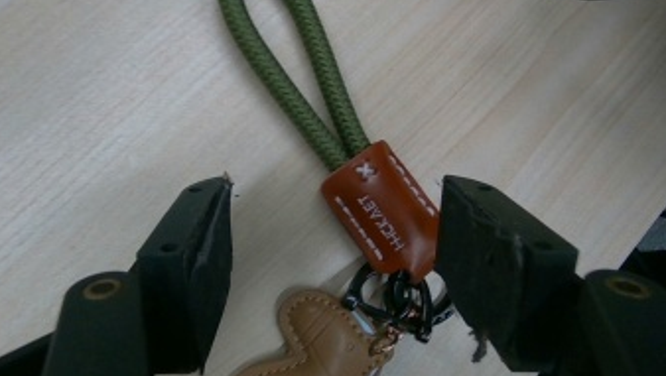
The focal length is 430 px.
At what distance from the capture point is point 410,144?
0.14 meters

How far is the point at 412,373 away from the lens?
0.13 metres

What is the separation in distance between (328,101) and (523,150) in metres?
0.07

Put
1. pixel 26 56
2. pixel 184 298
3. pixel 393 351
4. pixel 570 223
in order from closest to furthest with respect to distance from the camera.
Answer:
pixel 184 298, pixel 26 56, pixel 393 351, pixel 570 223

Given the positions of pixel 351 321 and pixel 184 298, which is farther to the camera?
pixel 351 321

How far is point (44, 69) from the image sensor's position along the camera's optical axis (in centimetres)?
10.6

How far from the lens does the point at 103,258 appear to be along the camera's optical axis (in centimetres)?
10.9

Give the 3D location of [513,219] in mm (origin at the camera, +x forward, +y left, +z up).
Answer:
(79, -32, -6)

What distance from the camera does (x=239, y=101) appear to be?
0.394 feet

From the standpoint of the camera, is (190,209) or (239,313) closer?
(190,209)

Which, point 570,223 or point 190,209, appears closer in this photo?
point 190,209

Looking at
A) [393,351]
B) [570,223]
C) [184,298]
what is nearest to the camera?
[184,298]

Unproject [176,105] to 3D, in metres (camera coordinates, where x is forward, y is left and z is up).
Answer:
(0.115, 0.044, 0.023)

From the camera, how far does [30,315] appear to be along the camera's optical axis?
103mm

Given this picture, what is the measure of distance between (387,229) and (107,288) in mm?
74

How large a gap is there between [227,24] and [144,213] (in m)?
0.06

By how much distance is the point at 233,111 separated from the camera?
12.0cm

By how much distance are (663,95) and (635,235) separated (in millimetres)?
53

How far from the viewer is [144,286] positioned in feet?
0.20

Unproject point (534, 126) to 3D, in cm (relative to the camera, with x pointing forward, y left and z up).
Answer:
(14.8, -6.7, 2.1)

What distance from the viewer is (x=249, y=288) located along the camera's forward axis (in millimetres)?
119

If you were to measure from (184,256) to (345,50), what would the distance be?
9.0 cm

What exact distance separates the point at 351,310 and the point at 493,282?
0.176 feet
